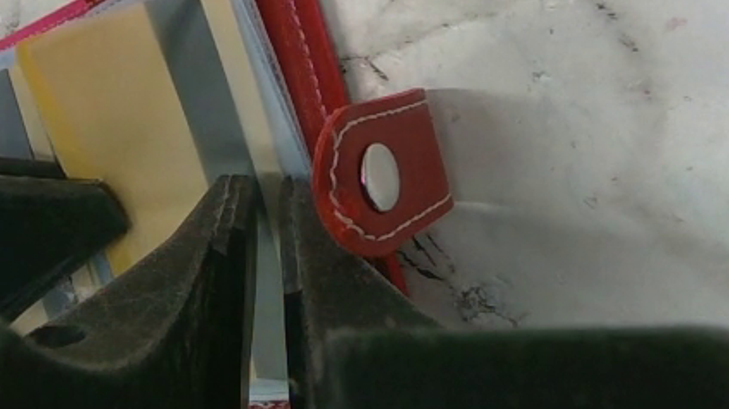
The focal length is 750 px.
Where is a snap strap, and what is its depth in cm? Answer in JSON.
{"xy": [382, 174], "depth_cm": 12.9}
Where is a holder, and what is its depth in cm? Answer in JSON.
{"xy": [291, 11], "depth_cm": 14.2}
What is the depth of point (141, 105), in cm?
16.2
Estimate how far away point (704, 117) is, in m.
0.114
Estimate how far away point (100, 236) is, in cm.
17.0
